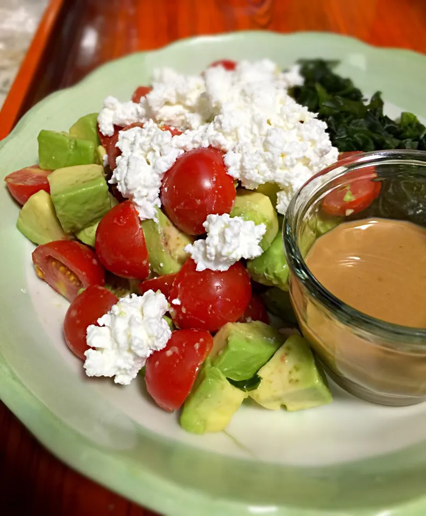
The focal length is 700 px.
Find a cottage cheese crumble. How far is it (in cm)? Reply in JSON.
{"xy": [221, 125], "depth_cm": 22.8}
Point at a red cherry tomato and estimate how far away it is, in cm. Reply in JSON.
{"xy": [197, 189], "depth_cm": 21.7}
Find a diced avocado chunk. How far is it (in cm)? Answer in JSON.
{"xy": [292, 379], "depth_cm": 20.8}
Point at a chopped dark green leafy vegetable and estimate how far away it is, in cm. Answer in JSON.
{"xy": [247, 383], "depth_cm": 21.1}
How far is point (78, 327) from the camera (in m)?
0.214
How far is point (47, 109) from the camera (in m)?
0.276
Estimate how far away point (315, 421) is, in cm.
21.1
